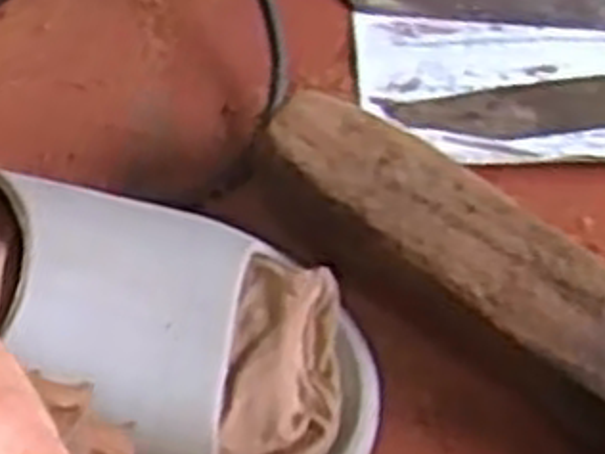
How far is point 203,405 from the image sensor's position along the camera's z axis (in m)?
0.42

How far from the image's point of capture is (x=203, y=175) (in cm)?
51.0

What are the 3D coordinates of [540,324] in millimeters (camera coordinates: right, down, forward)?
(78, 32, 440)

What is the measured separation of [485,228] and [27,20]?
0.712ft

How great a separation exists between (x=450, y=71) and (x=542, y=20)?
4.7cm

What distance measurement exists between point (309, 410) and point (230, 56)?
165 mm

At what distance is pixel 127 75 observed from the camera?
0.54 meters

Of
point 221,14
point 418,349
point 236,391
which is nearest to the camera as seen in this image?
point 236,391

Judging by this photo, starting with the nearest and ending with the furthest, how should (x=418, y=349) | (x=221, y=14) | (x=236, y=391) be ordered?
(x=236, y=391) < (x=418, y=349) < (x=221, y=14)

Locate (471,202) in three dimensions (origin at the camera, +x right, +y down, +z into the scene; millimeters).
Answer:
(58, -9, 459)

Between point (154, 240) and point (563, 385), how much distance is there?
0.14 meters

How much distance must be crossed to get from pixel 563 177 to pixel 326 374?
0.13m

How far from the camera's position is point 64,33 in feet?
1.78

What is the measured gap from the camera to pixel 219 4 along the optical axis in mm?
553

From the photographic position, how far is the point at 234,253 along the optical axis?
464 mm

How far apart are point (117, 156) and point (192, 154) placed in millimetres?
30

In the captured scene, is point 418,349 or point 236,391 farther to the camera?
point 418,349

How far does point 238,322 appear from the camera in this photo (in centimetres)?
44.9

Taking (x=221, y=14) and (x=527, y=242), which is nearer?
(x=527, y=242)

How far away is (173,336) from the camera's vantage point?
0.43 meters

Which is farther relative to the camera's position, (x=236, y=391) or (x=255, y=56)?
(x=255, y=56)

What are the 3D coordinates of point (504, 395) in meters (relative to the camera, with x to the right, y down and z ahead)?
(0.073, 0.061, 0.483)

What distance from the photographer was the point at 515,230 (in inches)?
17.90
